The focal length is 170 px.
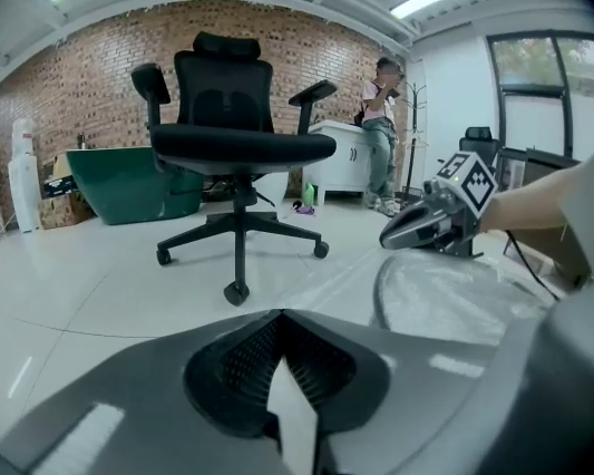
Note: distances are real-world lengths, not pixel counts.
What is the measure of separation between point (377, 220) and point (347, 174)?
0.582 m

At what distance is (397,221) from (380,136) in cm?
144.3

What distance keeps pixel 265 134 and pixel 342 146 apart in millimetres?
1372

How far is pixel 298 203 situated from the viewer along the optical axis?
143.4 centimetres

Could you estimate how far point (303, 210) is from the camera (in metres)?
1.354

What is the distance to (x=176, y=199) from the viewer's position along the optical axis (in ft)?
3.382

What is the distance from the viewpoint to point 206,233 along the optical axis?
1.955 ft

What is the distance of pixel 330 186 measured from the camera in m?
1.585

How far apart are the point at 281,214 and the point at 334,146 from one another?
0.853 metres

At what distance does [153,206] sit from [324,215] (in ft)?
4.278

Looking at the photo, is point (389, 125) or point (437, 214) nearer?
point (437, 214)

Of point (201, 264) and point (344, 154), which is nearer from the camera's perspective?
point (201, 264)

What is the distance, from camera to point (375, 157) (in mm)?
1359

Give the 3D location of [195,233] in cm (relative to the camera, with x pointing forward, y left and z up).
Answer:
(57.5, 38.3, 1.3)

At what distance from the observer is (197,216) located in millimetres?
1144

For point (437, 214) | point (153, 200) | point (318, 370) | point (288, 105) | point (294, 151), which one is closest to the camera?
point (318, 370)

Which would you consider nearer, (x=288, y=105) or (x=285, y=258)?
(x=285, y=258)

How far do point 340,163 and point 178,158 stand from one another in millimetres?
1510

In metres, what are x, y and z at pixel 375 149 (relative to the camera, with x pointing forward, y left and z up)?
(1.355, -0.715, 0.784)

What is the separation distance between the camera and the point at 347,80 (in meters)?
1.624

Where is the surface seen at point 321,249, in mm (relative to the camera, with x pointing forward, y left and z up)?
(692, -101, -48)

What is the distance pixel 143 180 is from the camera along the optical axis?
838mm

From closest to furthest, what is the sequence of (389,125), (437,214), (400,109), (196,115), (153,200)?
(437,214) < (196,115) < (153,200) < (389,125) < (400,109)
